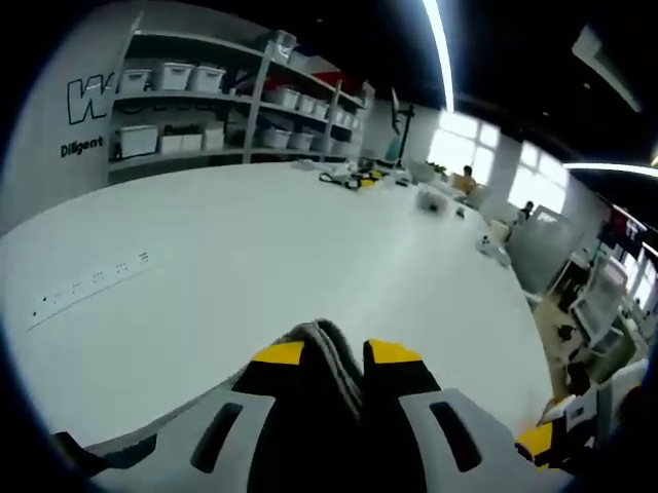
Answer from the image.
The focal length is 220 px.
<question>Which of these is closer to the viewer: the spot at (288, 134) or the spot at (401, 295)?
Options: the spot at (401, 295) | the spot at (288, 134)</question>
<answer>the spot at (401, 295)</answer>
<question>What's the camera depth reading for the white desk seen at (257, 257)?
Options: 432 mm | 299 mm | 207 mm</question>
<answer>299 mm</answer>
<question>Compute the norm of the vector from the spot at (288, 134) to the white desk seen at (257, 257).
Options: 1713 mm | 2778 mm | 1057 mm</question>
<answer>2778 mm</answer>
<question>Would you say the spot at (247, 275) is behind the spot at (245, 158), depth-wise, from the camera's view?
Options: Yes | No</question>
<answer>No</answer>
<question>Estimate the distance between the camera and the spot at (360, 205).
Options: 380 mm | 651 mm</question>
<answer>651 mm</answer>
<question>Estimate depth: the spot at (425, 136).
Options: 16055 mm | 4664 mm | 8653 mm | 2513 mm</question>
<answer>4664 mm</answer>
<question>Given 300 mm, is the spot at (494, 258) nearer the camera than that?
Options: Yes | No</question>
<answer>No</answer>
